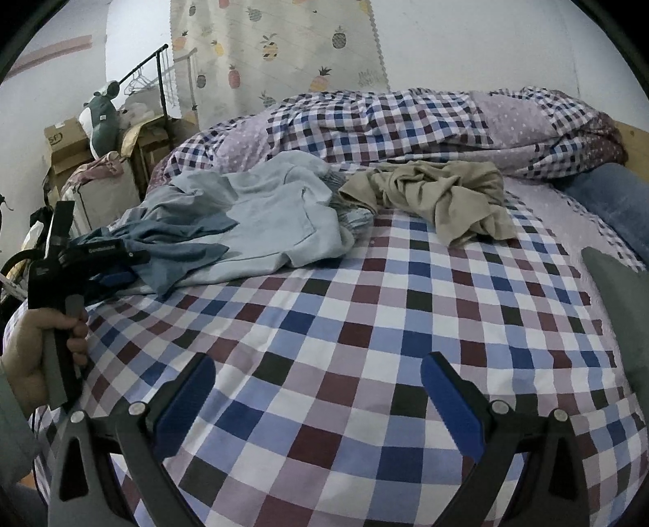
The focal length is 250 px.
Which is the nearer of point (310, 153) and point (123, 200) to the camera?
point (310, 153)

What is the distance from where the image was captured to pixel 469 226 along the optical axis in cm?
28.6

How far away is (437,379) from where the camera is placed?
3.45 inches

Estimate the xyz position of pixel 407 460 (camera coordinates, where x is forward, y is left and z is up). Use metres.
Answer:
(0.103, -0.048, -0.109)

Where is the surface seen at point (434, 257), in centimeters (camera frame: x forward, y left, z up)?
(27.7, -12.9, 0.9)

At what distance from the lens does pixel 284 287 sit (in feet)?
0.85

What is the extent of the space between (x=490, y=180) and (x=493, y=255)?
0.664 feet

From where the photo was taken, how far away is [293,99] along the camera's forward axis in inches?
31.71

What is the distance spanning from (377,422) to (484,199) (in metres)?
0.31

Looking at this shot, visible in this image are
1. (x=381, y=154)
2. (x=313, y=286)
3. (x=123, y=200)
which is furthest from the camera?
(x=123, y=200)

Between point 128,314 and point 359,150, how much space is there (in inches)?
26.83

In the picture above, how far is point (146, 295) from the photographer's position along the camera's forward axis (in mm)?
292

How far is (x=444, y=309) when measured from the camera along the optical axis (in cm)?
21.2

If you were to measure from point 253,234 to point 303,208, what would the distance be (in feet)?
0.32

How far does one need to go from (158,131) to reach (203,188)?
1146mm

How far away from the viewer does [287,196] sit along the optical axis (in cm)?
43.8

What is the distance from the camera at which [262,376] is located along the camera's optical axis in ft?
0.54

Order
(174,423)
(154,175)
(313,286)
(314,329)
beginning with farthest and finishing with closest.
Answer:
(154,175)
(313,286)
(314,329)
(174,423)

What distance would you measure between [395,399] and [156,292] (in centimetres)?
31.1

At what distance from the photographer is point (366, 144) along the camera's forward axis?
0.67m

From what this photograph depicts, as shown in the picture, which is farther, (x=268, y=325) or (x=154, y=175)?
(x=154, y=175)

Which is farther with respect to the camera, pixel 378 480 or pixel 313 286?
pixel 313 286

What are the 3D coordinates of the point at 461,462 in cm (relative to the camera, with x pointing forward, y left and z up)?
(9.4, -8.1, -11.2)
